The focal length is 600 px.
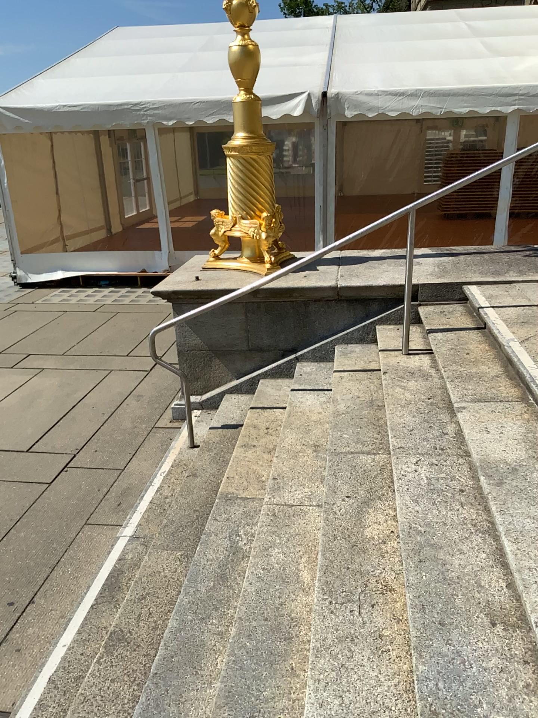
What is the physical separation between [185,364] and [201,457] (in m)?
1.22

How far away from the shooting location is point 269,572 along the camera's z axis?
2.44 meters

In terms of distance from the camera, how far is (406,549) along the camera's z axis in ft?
6.74

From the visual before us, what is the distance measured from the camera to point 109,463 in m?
4.42

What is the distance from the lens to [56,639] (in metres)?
2.73

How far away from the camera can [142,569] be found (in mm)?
2922

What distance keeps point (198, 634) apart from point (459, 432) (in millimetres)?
1434

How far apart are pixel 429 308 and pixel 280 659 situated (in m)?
2.81

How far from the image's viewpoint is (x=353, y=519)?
250 centimetres

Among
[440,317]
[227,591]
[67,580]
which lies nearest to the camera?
[227,591]

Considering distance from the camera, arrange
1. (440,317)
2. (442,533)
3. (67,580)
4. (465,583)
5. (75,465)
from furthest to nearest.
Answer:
(75,465) → (440,317) → (67,580) → (442,533) → (465,583)

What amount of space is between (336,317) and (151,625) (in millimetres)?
2714

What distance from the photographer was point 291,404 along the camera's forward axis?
4.10 metres

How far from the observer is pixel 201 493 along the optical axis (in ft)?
11.3

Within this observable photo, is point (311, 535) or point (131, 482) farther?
point (131, 482)

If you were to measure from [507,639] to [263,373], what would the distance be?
318cm

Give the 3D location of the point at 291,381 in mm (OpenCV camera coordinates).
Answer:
(177, 227, 4457)

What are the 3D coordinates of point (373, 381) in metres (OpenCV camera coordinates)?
(0.66, 0.19, 3.75)

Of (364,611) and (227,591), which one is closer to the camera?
(364,611)

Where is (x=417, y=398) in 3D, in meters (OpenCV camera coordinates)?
(0.81, 0.25, 3.21)

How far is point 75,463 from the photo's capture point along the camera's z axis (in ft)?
14.6

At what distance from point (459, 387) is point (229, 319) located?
2.19 metres

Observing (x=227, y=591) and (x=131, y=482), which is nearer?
(x=227, y=591)
